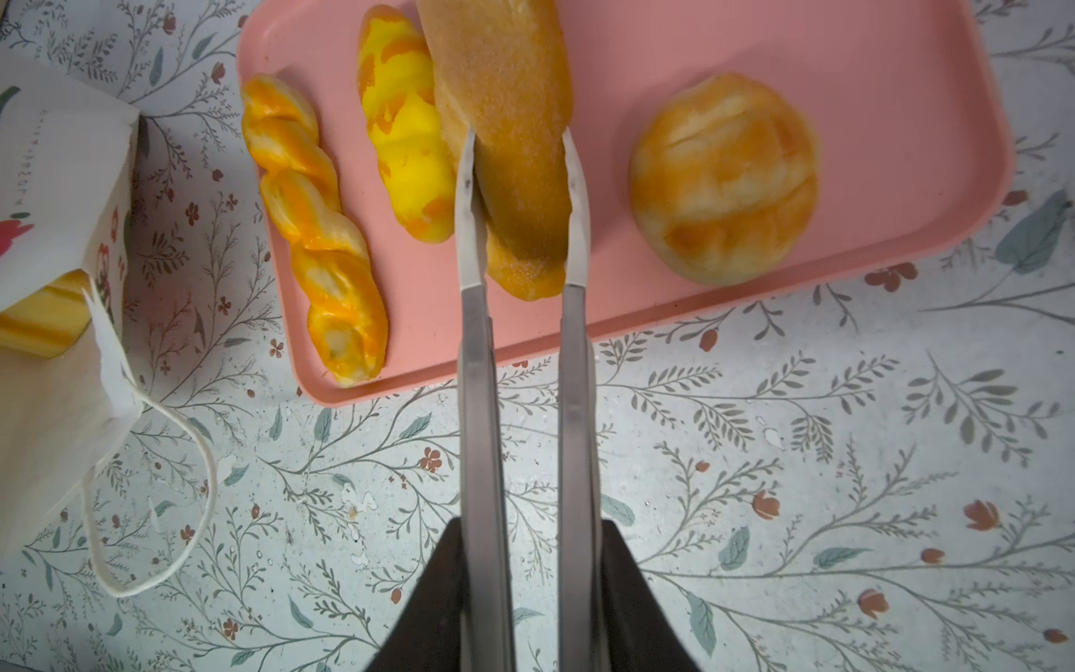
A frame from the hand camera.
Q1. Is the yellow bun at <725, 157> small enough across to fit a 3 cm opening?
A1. no

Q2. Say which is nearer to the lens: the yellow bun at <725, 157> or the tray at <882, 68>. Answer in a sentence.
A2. Of the tray at <882, 68> and the yellow bun at <725, 157>, the one nearer the lens is the yellow bun.

